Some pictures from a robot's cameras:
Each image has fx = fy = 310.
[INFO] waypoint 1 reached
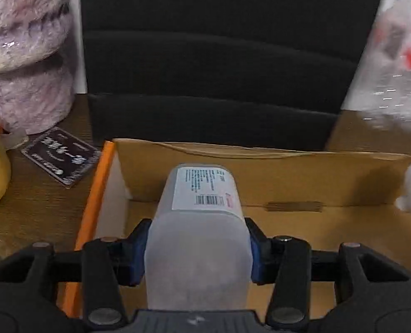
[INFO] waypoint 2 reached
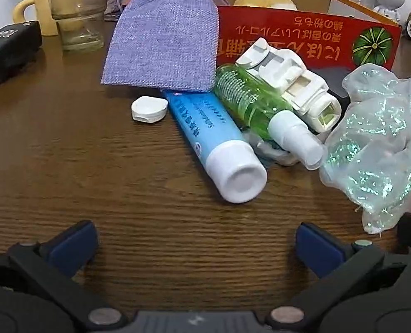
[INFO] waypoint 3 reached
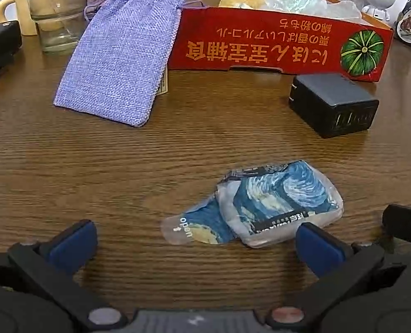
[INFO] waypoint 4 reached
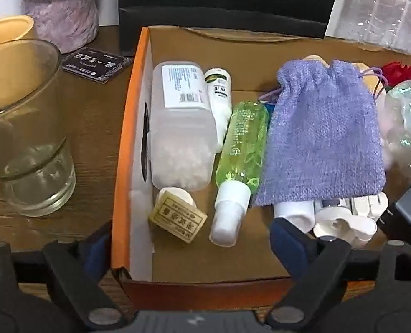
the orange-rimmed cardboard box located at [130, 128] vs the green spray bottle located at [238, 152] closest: the orange-rimmed cardboard box
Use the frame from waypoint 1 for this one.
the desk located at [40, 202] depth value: 26.0 centimeters
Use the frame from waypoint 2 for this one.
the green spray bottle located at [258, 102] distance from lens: 21.0 centimeters
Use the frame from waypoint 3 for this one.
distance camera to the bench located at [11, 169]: 18.7 centimeters
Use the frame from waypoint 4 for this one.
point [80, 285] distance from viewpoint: 7.2 centimeters
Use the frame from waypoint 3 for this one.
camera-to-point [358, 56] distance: 31.1 centimeters
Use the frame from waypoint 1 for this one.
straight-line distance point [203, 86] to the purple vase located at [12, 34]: 18.7 centimeters
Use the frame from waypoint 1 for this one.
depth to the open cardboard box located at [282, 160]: 24.1 centimeters
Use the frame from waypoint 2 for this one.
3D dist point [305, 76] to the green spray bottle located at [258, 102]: 4.2 centimeters
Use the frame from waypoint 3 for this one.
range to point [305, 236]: 13.0 centimeters
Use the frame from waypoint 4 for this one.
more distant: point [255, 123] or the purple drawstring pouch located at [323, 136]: point [255, 123]
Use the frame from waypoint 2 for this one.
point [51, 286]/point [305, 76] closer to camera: point [51, 286]
